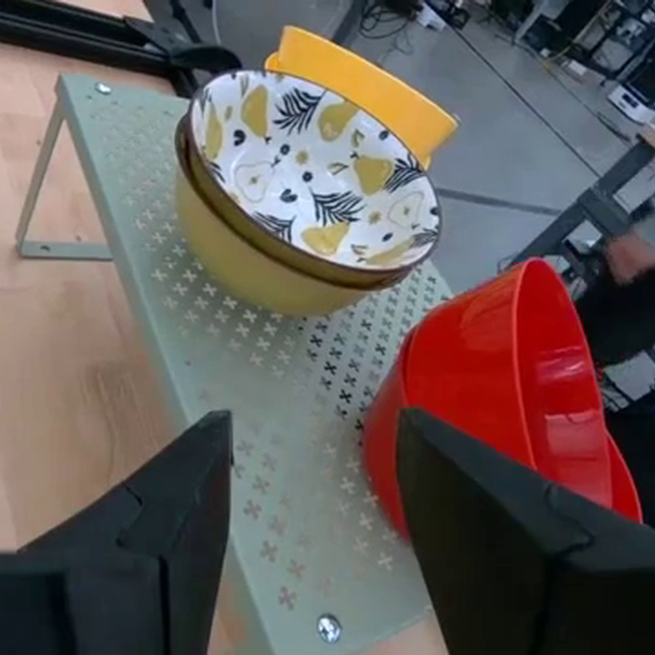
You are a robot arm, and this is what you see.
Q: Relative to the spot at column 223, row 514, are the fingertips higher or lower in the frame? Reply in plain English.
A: In the frame, the fingertips appear higher than the spot at column 223, row 514.
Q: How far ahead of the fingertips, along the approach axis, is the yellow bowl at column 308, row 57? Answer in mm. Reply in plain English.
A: Around 316 millimetres forward.
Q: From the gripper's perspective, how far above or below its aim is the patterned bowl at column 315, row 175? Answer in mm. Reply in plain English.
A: Shift 26 millimetres up to line up.
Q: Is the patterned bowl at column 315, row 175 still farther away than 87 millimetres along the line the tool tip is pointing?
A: yes
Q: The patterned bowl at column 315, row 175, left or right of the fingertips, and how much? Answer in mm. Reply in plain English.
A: From here, 19 millimetres right.
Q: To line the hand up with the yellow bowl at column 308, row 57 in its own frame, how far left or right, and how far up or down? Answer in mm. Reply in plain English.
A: Shift 24 millimetres right and 88 millimetres up.
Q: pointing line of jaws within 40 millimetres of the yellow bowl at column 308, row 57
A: no
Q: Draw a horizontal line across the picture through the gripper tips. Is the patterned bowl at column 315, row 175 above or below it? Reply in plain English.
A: In the picture, the patterned bowl at column 315, row 175 is above the gripper tips.
